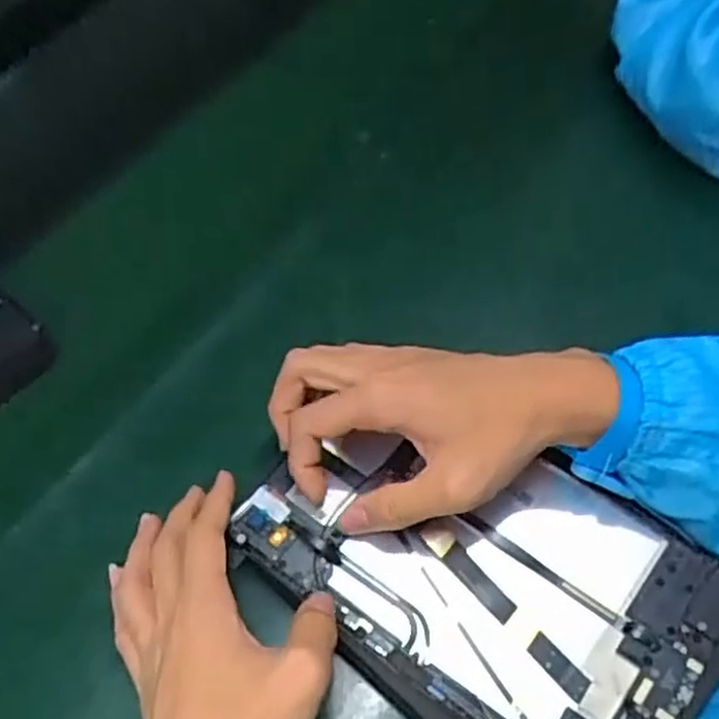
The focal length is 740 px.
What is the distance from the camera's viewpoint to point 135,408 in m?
0.457

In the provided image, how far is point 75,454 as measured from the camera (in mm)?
434

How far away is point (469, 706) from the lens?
13.35 inches

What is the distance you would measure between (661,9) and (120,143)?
1.455 ft

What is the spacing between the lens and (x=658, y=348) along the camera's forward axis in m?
0.403

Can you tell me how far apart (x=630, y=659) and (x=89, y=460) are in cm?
32.0

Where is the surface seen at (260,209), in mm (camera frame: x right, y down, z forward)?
(-90, -128, 684)

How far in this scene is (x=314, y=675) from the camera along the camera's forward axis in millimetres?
295

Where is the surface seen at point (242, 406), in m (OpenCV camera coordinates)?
(-0.075, 0.033, 0.472)

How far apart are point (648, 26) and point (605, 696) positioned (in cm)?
48.9

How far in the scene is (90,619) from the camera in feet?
1.284

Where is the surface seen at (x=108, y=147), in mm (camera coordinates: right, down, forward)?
(-218, -177, 667)

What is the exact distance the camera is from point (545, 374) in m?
0.384

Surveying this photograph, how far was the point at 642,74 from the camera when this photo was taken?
582 millimetres

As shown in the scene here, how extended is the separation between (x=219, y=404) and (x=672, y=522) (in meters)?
0.274

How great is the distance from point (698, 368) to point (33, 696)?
15.19 inches

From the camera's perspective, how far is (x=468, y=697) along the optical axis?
0.342 metres
